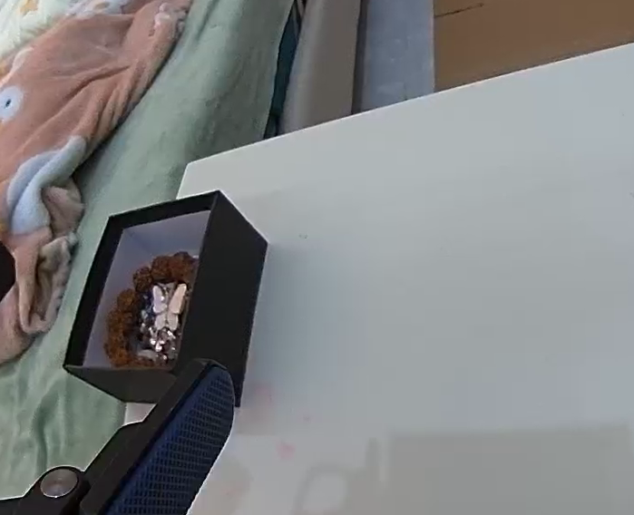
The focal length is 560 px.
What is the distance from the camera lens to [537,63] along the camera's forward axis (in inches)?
37.05

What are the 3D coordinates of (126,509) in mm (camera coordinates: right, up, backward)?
(-31, -38, -77)

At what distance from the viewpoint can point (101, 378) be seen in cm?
32.2

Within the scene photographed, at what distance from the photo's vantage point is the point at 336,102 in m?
0.89

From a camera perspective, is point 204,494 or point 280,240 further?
point 280,240

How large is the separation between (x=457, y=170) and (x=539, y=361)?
134 millimetres

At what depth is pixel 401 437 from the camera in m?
0.26

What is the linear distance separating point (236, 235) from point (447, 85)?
80.5cm

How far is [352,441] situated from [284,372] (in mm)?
62

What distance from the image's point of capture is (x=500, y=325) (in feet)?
0.88

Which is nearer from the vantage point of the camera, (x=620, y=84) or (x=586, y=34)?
(x=620, y=84)

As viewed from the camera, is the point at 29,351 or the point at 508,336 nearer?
the point at 508,336

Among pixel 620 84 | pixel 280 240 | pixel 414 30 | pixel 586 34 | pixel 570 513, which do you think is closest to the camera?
pixel 570 513

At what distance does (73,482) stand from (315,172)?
32.9cm

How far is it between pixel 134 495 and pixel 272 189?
33.5 centimetres

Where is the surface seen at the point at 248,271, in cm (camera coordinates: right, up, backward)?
(-4.3, -0.9, -35.3)

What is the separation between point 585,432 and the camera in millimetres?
219

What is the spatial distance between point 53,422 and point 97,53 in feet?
1.52

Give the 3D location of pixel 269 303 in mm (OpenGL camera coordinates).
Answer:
(-30, -29, -350)

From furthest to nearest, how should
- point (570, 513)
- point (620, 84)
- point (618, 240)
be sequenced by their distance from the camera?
point (620, 84) → point (618, 240) → point (570, 513)

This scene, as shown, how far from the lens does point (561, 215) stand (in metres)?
0.28

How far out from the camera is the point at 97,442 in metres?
0.37

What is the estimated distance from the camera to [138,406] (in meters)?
0.36
